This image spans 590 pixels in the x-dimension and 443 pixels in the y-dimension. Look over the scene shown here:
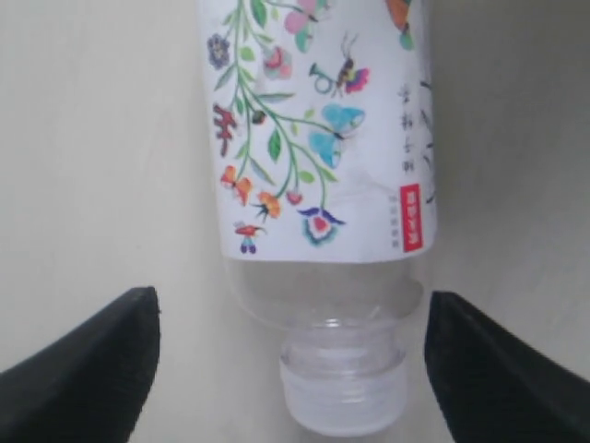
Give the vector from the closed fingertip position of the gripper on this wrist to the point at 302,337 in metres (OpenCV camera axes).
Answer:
(0.001, 0.008, 0.015)

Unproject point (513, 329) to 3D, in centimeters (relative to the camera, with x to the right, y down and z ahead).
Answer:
(7.5, 4.3, 15.6)

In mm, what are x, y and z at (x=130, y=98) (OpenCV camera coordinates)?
(-74, -46, 206)

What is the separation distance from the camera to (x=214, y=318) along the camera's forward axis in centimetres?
20.4

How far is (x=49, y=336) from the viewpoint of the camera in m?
0.250

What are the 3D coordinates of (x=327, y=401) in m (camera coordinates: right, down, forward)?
(0.010, 0.059, 0.134)

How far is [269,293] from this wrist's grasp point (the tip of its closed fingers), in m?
0.012

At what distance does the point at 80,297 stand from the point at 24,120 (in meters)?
0.095

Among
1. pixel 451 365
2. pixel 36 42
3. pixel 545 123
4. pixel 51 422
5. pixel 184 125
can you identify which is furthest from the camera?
pixel 36 42

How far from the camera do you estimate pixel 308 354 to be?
0.449ft

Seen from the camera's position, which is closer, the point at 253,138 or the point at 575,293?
the point at 253,138

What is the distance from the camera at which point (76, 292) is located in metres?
0.237

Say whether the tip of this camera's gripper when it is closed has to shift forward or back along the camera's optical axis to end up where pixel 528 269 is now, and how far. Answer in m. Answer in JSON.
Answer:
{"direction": "forward", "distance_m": 0.032}

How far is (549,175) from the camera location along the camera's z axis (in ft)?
0.476

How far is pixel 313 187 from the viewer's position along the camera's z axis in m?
0.111

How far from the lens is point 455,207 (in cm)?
15.7

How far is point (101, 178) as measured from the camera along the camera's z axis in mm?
220

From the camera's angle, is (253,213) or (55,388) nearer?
(55,388)

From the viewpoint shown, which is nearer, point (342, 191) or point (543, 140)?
point (342, 191)

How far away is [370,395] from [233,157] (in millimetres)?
77

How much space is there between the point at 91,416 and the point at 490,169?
0.434ft

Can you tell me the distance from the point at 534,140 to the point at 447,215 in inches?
1.41

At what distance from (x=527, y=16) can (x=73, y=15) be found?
0.627 ft

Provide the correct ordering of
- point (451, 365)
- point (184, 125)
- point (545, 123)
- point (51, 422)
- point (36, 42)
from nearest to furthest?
point (51, 422) < point (451, 365) < point (545, 123) < point (184, 125) < point (36, 42)

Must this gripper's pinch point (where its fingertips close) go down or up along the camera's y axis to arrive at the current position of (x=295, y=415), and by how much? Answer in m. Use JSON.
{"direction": "down", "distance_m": 0.035}

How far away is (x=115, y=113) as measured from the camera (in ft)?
0.692

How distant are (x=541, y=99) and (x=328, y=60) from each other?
0.078 m
